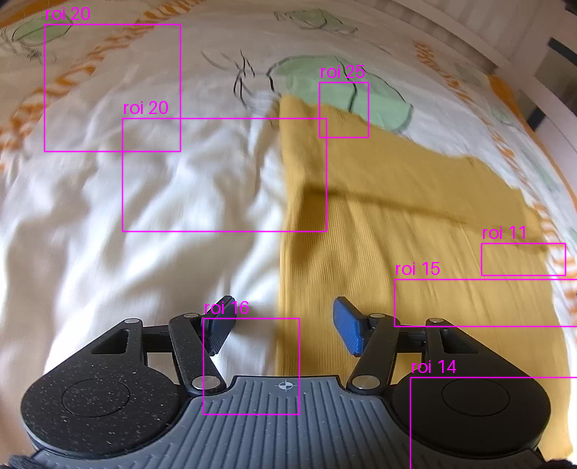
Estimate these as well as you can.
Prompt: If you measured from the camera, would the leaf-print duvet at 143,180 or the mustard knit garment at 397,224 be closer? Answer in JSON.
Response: {"estimate": "leaf-print duvet"}

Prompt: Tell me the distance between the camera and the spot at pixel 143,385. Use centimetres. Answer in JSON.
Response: {"estimate_cm": 5.3}

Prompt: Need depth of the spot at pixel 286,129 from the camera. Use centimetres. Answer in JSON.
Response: {"estimate_cm": 23.8}

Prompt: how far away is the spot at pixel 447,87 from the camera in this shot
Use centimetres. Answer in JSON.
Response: {"estimate_cm": 55.9}

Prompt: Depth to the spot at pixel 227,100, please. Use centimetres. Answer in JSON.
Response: {"estimate_cm": 25.5}

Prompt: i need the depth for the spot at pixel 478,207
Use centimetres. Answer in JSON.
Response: {"estimate_cm": 25.5}

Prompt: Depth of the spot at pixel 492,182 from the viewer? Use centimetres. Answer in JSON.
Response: {"estimate_cm": 30.7}

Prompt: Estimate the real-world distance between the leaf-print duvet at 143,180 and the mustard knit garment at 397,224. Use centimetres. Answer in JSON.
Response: {"estimate_cm": 19.9}

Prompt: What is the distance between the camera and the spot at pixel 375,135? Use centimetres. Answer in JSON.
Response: {"estimate_cm": 28.3}

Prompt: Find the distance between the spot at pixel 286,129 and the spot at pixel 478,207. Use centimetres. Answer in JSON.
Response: {"estimate_cm": 23.0}

